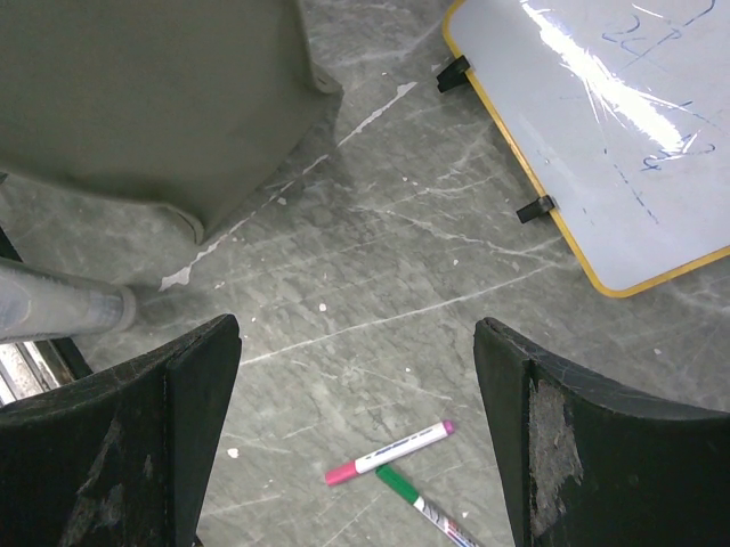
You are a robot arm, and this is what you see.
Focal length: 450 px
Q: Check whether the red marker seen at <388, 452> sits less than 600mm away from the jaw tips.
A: Yes.
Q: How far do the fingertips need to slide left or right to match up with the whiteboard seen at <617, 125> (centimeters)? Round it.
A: Maybe 19cm to the right.
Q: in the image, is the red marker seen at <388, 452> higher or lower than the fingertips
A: The red marker seen at <388, 452> is lower in the image.
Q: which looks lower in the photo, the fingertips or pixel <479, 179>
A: In the photo, the fingertips appear lower than pixel <479, 179>.
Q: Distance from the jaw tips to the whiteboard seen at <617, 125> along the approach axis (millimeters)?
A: Approximately 228mm.
